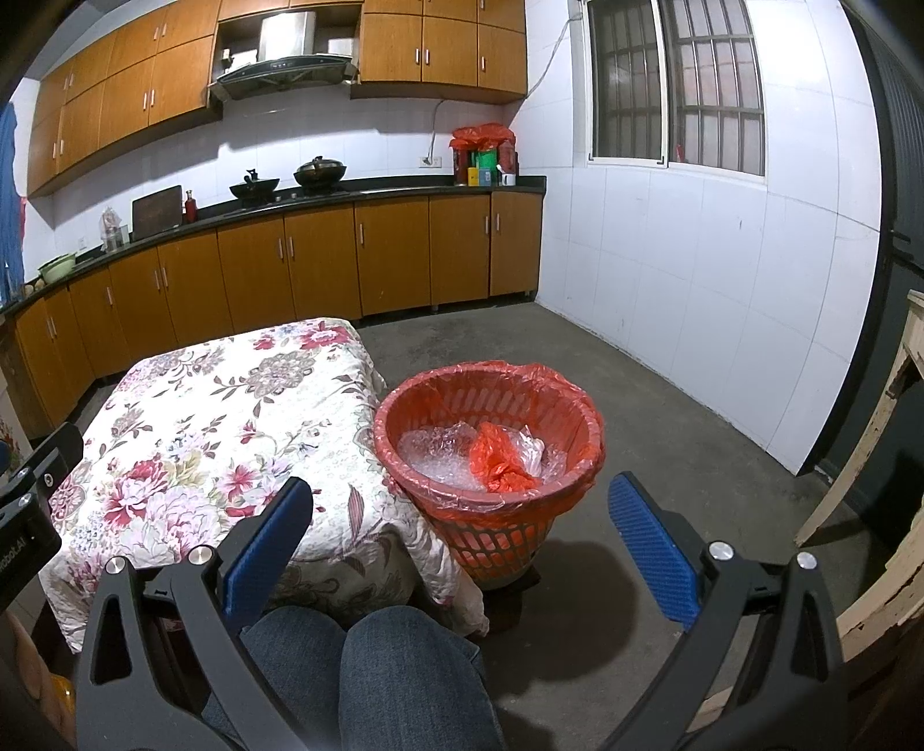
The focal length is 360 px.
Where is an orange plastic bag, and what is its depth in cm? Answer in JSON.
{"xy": [495, 463], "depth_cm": 46.5}
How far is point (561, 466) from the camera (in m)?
0.464
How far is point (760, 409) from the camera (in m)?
1.022
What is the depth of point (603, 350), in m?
1.763
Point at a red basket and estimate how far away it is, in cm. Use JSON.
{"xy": [559, 420], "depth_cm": 50.4}
